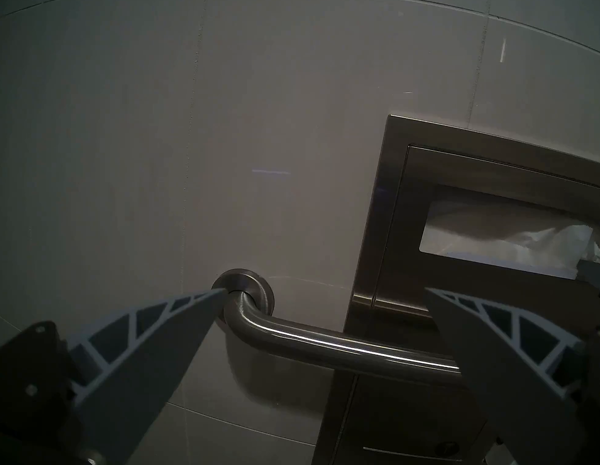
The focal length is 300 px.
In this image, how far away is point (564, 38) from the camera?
22.6cm

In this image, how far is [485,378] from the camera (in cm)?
7.4

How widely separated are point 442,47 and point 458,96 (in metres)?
0.051

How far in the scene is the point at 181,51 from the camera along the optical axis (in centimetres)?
30.9

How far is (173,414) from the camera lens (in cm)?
48.0

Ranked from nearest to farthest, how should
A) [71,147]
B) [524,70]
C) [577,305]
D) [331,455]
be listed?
[524,70] < [577,305] < [71,147] < [331,455]

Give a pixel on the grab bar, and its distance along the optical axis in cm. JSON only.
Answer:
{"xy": [337, 348], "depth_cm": 30.2}

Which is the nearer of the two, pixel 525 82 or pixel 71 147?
pixel 525 82

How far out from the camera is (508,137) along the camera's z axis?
0.267m

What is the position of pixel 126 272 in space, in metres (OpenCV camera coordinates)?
(-0.243, 0.057, 0.409)

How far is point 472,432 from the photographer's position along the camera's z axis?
369 millimetres

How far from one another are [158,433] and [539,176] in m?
0.706

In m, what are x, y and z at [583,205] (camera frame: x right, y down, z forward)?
(0.305, -0.026, 0.263)

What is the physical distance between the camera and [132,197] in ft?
1.224

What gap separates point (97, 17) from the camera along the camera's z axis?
31.5 centimetres

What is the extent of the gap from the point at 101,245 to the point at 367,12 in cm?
44.3

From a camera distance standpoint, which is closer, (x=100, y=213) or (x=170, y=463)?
(x=100, y=213)

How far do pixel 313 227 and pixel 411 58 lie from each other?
8.08 inches
